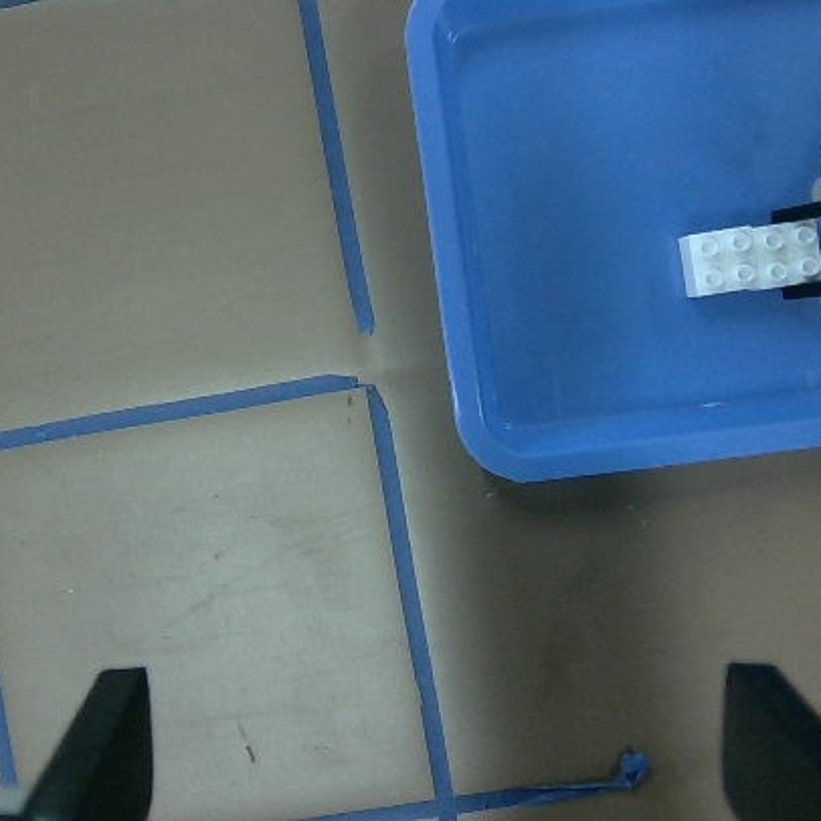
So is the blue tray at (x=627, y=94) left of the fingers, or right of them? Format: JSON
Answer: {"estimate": "right"}
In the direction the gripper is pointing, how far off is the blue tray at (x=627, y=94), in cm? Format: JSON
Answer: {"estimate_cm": 35.7}
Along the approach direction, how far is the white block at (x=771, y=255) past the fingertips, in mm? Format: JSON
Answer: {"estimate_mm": 326}
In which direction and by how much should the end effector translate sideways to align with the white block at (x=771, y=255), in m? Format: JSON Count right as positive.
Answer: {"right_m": 0.193}
